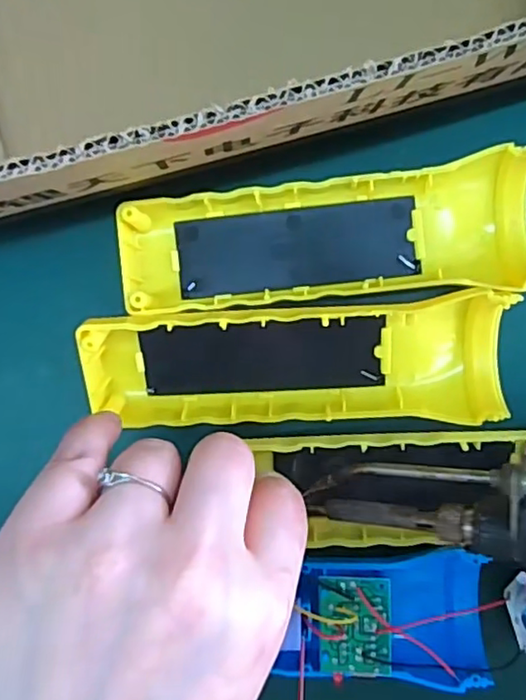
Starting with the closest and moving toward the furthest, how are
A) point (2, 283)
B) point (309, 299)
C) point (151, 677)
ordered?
point (151, 677), point (309, 299), point (2, 283)

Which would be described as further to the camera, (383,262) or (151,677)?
(383,262)

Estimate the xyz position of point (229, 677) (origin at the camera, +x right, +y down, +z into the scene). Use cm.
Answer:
(-0.7, 7.9, 14.9)

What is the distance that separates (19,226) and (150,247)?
5.1cm

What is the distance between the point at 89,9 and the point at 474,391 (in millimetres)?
216

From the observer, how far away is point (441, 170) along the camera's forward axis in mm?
223

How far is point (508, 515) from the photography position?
7.34 inches

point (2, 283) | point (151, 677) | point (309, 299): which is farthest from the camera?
point (2, 283)

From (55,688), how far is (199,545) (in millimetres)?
43

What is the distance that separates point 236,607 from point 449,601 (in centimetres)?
12.8

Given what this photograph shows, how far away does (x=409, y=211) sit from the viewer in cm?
23.5

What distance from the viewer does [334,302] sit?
0.744ft

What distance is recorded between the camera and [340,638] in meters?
0.223

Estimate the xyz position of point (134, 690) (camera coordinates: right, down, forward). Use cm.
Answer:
(-2.8, 7.7, 14.1)

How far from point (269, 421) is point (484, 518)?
0.084m

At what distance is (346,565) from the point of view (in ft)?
0.749

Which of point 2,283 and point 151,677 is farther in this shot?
point 2,283

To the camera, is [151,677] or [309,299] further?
[309,299]

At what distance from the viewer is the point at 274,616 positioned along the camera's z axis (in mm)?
157

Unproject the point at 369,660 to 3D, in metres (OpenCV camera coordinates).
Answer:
(0.039, 0.113, 0.220)

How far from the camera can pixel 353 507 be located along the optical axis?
0.736ft

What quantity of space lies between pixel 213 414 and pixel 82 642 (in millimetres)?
106

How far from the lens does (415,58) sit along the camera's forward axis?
0.162 m
